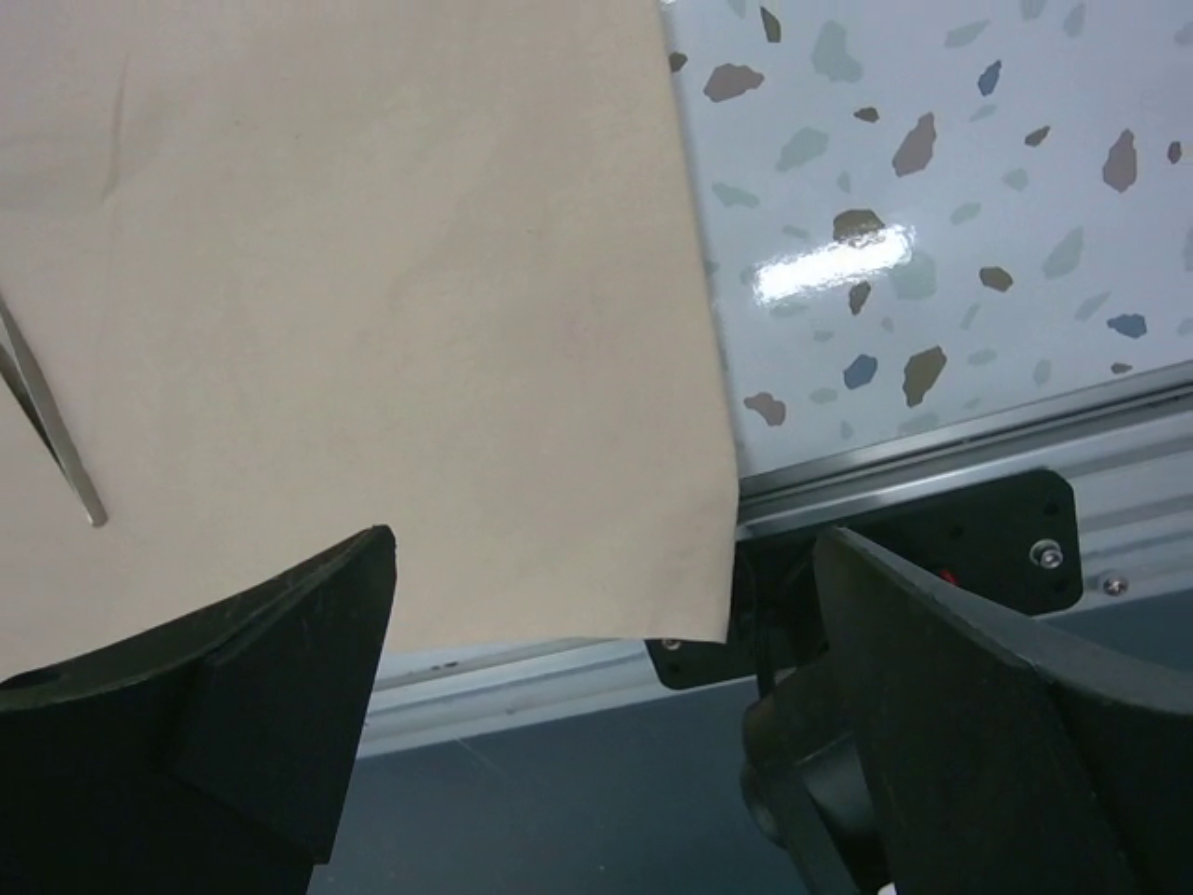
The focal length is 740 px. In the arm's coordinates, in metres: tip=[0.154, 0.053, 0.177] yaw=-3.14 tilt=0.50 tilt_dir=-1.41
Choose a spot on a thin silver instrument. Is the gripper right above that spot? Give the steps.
Thin silver instrument: pixel (23, 373)
Spot straight below the gripper: (643, 351)
Error right in the picture ≈ -0.279 m
Error up in the picture ≈ -0.015 m
Picture right, in the arm's axes = (cos(yaw), sin(yaw)) = (cos(-3.14), sin(-3.14)) = (-1.000, -0.002)
Picture up, in the arm's axes = (-sin(yaw), cos(yaw)) = (0.002, -1.000)
Move = error right × picture right + error up × picture up = -0.279 × (-1.000, -0.002) + (-0.015) × (0.002, -1.000) = (0.279, 0.016) m
New position = tip + move = (0.154, 0.053) + (0.279, 0.016) = (0.433, 0.069) m
Distance to move = √(0.279² + 0.016²) = 0.279 m
Lined up (within 0.02 m)? 0.279 ≥ 0.02, so no
